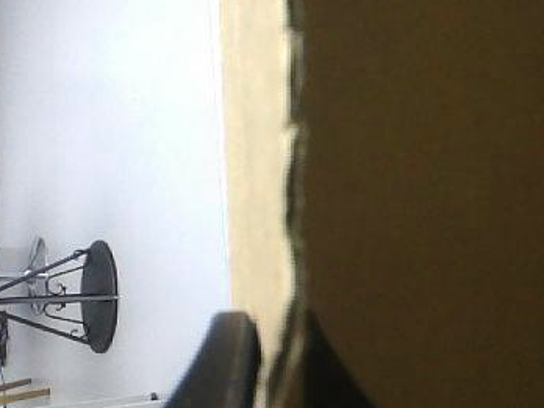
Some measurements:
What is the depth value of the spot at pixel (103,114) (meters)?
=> 3.06 m.
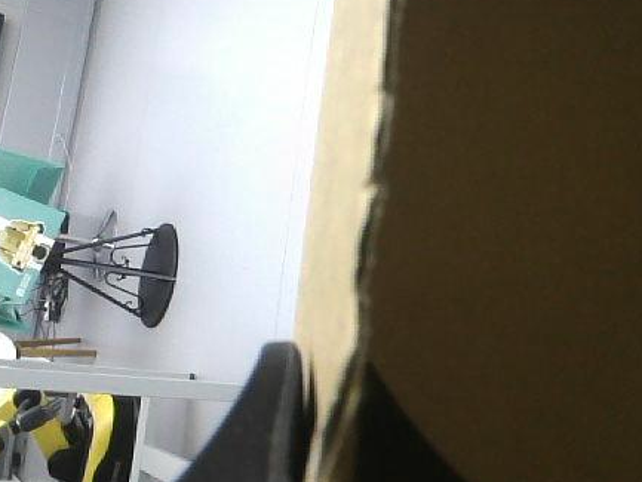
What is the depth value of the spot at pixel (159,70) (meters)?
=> 3.40 m.
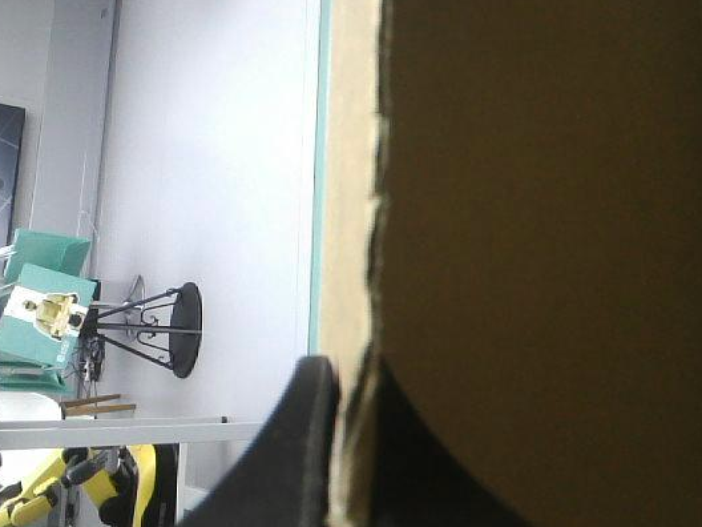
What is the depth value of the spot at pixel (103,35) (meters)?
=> 4.11 m.
